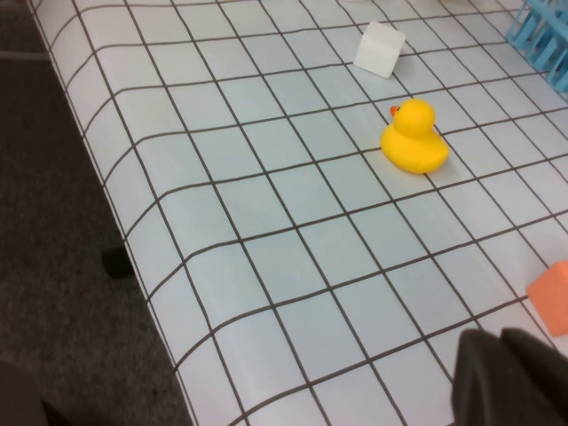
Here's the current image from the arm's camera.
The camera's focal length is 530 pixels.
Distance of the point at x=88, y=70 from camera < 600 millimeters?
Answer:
Yep
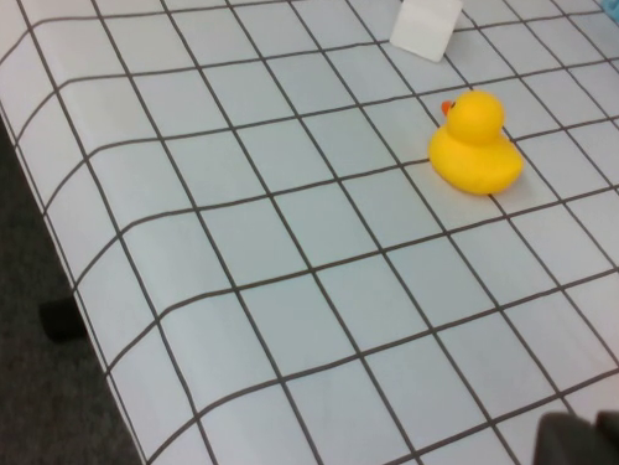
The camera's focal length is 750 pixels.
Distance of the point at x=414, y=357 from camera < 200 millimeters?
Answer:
Nope
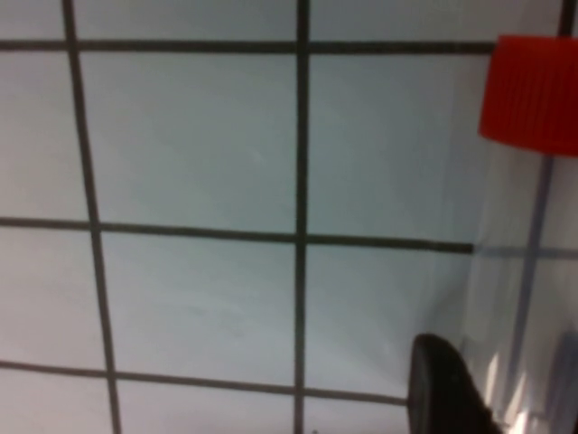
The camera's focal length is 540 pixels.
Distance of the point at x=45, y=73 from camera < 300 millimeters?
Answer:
Yep
